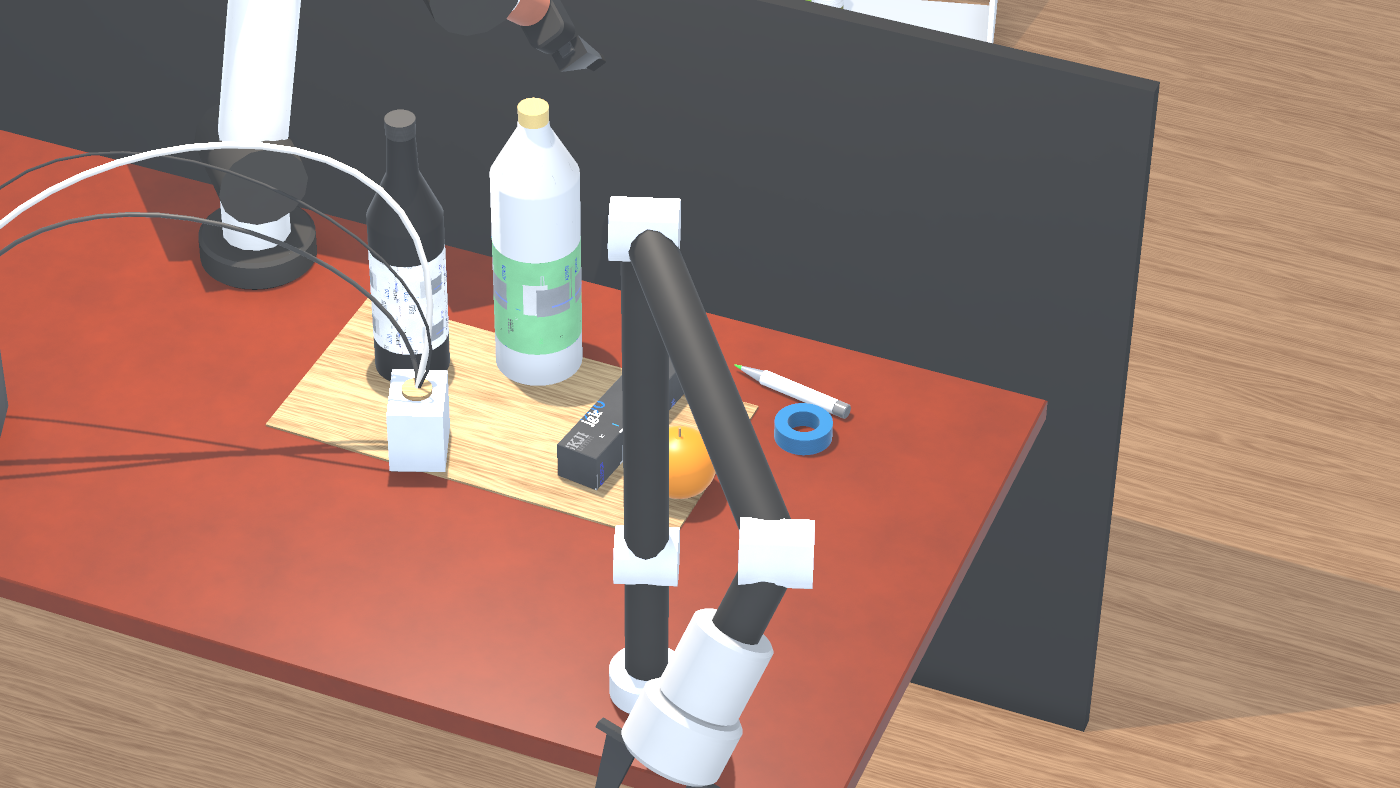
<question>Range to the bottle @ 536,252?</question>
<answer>About 11.5ft.</answer>
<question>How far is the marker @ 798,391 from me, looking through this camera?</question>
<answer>That's 11.8ft.</answer>
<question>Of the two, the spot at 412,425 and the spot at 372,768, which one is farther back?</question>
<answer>Farther: the spot at 372,768</answer>
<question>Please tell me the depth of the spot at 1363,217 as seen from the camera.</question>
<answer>Somewhere near 16.6ft.</answer>
